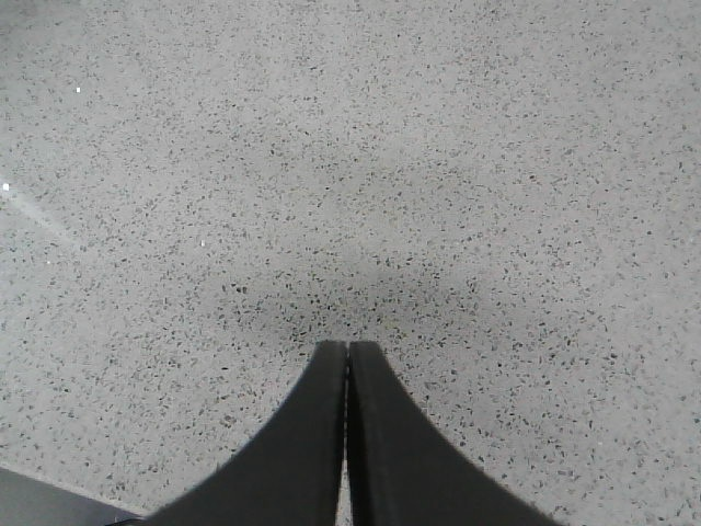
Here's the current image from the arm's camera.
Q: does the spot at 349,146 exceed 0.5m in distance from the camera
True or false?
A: False
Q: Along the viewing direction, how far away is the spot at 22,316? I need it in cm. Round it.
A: 31
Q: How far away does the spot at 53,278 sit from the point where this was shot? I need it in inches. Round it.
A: 12
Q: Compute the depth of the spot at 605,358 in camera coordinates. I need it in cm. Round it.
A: 28
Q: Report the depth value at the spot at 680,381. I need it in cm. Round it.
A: 27
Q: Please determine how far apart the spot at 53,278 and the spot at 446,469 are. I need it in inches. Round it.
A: 12
